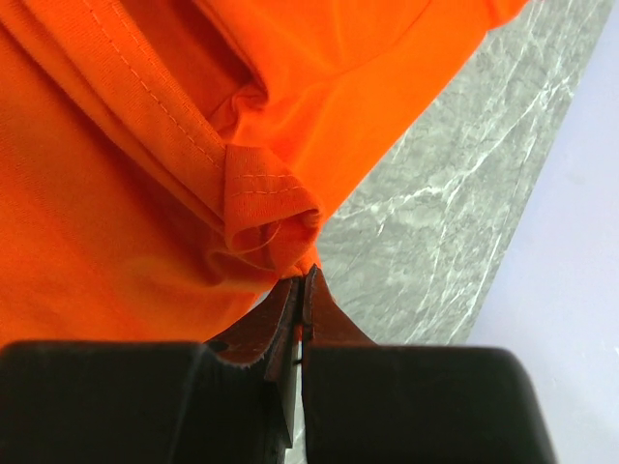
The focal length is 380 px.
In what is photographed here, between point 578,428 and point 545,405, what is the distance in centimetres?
3.5

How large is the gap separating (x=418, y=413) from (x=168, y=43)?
0.141 metres

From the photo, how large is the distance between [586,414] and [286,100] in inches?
17.83

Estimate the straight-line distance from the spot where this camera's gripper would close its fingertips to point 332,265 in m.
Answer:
0.099

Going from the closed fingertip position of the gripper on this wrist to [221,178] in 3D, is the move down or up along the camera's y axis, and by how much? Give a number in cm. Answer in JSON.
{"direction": "up", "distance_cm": 3.6}

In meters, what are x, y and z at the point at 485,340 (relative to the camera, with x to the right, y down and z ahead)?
(0.209, 0.138, 0.471)

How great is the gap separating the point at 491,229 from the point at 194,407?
0.416 meters

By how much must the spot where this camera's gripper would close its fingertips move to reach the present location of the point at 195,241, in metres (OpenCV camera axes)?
(-0.044, -0.014, 0.003)

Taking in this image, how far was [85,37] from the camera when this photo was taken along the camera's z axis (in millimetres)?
102

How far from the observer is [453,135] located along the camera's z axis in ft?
0.952

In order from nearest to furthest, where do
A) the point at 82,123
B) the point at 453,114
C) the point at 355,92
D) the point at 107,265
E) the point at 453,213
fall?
the point at 82,123 < the point at 107,265 < the point at 355,92 < the point at 453,114 < the point at 453,213

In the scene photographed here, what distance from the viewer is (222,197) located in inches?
5.06

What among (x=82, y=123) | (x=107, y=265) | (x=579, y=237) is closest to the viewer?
(x=82, y=123)

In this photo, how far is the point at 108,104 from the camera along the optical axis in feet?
0.364

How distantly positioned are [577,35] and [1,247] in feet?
1.608

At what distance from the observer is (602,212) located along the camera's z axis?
1.351 ft

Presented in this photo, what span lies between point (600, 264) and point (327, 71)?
0.398 metres

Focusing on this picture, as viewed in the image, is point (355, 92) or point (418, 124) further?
point (418, 124)

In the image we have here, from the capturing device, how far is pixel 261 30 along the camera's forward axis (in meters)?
0.128

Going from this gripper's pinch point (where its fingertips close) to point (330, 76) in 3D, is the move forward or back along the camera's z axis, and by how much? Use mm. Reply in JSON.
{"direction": "forward", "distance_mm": 24}

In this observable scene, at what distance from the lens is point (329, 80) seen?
0.174 meters

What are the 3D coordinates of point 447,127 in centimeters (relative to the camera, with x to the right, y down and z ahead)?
(9.6, -7.6, 28.1)

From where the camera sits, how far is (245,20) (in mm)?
123

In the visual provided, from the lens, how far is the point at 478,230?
37.9 centimetres

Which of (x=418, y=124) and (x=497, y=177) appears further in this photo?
(x=497, y=177)

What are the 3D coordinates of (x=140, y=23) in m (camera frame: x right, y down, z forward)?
(-0.058, -0.068, 0.123)

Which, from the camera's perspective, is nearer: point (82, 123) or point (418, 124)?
point (82, 123)
